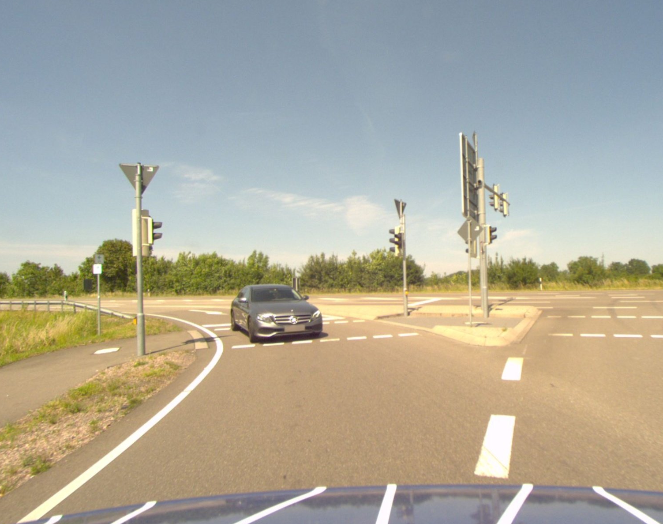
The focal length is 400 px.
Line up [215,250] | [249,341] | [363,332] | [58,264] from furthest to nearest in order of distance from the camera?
[58,264]
[215,250]
[363,332]
[249,341]

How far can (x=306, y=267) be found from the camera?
47.9 metres

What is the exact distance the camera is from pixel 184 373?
327 inches

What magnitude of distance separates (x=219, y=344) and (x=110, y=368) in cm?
275

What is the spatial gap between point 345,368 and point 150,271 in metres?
64.6

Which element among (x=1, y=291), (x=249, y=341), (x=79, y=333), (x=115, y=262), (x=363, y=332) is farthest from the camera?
(x=1, y=291)

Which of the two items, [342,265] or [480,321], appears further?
[342,265]

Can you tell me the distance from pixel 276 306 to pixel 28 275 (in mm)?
86603

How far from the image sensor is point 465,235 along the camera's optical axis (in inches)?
420

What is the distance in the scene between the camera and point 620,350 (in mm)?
7134

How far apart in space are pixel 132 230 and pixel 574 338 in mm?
10817

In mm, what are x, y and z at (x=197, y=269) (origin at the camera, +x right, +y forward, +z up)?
(-17514, 57975, -1200)

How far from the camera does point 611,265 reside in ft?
104

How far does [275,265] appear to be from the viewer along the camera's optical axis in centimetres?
5247

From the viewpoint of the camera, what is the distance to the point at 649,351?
683 centimetres

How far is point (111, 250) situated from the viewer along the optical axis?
6839cm

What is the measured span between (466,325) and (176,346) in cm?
856

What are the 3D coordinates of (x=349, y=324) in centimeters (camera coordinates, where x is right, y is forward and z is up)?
(73, 1443, -225)

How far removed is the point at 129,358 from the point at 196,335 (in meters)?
2.85

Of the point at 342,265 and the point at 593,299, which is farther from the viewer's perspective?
the point at 342,265

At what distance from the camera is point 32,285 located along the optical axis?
3204 inches

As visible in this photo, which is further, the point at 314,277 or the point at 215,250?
the point at 215,250

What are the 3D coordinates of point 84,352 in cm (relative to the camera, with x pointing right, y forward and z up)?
(-659, 1203, -252)
